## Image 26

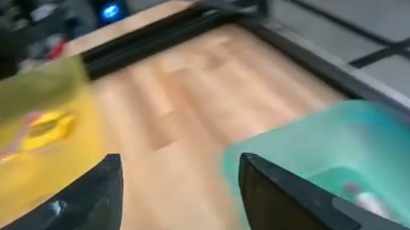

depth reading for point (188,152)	0.358 metres
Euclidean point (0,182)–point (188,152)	0.196 metres
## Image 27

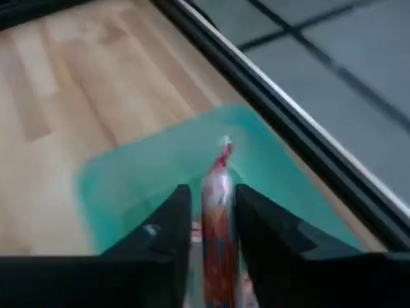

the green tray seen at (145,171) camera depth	0.204 metres
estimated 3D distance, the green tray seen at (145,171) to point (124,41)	0.213 metres
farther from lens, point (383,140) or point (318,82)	Point (318,82)
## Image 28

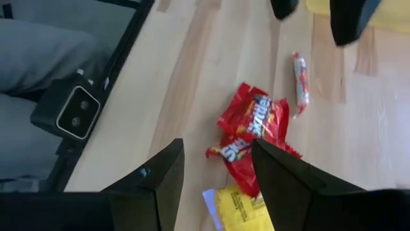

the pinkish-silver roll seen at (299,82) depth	0.246 metres
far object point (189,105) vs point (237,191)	Point (189,105)
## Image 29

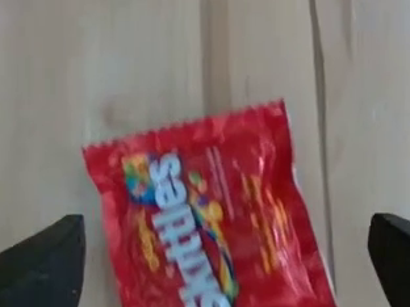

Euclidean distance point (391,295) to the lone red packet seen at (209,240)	0.061 metres
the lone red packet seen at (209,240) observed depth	0.144 metres
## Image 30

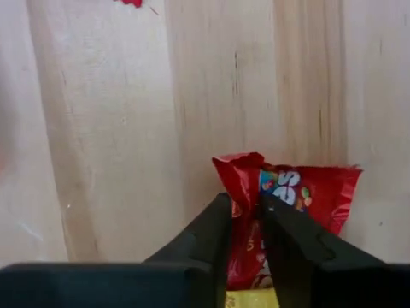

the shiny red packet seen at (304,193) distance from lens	0.106 metres
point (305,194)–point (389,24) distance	0.090 metres
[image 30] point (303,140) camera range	0.121 metres
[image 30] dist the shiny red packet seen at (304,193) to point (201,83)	0.059 metres
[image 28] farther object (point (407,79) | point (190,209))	Point (407,79)
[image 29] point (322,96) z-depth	0.165 metres
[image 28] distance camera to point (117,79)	0.252 metres
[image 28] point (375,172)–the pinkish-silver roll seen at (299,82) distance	0.122 metres
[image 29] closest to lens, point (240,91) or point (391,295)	Point (391,295)
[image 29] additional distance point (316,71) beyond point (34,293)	0.091 metres
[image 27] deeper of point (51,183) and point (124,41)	Point (124,41)
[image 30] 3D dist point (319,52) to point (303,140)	0.038 metres
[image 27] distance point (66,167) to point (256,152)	0.166 metres
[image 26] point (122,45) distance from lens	0.548 metres
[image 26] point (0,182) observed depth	0.308 metres
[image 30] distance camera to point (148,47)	0.105 metres
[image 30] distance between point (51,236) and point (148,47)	0.080 metres
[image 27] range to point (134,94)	0.293 metres
